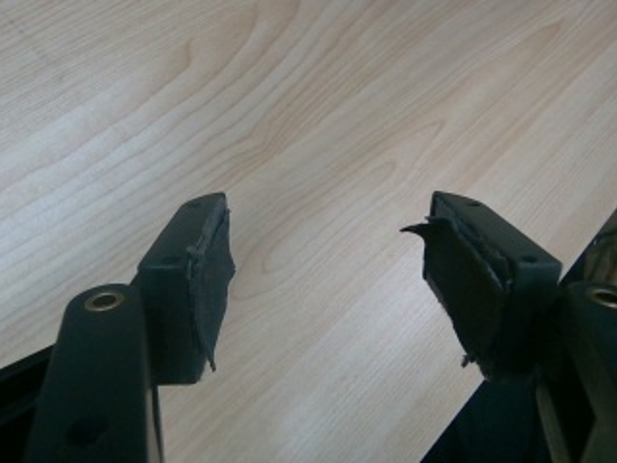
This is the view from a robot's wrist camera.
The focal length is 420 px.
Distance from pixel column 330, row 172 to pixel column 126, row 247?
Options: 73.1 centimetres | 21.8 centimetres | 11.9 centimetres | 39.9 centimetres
11.9 centimetres
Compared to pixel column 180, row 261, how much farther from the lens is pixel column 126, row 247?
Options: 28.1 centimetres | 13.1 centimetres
13.1 centimetres
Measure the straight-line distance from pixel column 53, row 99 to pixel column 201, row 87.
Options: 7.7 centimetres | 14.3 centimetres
7.7 centimetres
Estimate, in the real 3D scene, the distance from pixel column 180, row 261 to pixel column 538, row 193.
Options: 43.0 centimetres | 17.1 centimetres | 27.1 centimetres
27.1 centimetres
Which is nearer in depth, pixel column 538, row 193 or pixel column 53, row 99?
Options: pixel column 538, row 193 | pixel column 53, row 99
pixel column 53, row 99
